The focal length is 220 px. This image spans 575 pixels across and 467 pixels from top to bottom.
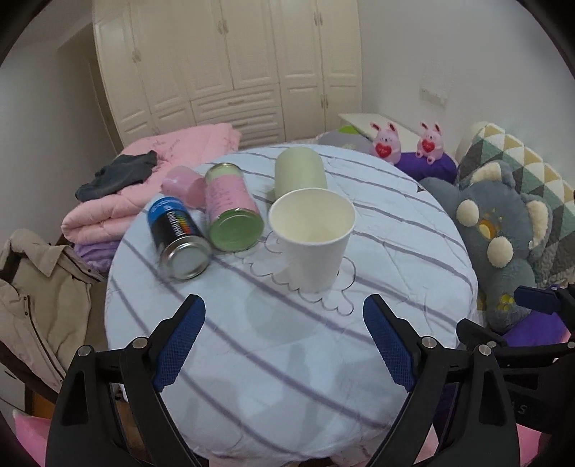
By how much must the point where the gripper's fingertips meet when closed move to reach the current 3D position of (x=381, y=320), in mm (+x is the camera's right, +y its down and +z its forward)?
(45, 3, -42)

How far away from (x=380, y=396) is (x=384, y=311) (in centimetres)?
11.5

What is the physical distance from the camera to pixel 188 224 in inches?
9.54

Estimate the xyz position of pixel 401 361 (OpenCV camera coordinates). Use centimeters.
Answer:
(4.5, 4.8, 6.6)

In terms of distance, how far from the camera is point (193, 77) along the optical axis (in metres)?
1.40

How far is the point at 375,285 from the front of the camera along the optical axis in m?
0.22

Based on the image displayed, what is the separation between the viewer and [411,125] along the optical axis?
1.21 m

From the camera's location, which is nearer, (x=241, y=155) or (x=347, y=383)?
(x=347, y=383)

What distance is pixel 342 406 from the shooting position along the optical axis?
135 millimetres

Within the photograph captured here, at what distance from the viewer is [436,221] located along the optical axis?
0.27 meters

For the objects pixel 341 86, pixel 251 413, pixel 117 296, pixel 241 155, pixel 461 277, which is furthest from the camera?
pixel 341 86

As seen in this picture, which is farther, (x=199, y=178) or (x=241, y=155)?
(x=241, y=155)

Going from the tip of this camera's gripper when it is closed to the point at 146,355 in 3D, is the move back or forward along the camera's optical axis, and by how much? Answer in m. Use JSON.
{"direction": "back", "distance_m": 0.069}

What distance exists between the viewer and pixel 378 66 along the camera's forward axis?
4.225 feet

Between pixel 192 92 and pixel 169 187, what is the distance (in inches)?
68.25

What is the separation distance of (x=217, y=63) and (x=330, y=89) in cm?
102.1

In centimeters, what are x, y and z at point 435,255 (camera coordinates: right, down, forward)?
(19.2, 2.4, 23.0)

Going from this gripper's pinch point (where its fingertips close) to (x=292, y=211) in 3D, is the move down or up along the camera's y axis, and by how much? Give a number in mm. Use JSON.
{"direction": "up", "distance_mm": 58}

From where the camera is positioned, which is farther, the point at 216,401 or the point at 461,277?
the point at 461,277

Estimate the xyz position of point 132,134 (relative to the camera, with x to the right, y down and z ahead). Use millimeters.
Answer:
(-1427, -962, 1587)

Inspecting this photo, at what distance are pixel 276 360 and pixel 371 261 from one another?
0.15 metres

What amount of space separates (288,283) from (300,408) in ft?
0.42

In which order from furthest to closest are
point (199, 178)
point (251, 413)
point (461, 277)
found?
point (199, 178) > point (461, 277) > point (251, 413)

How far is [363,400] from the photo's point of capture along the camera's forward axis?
137 millimetres

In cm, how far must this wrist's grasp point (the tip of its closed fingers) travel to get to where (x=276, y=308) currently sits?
8.9

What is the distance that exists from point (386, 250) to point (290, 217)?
0.428 ft

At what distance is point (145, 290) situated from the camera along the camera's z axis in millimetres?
236
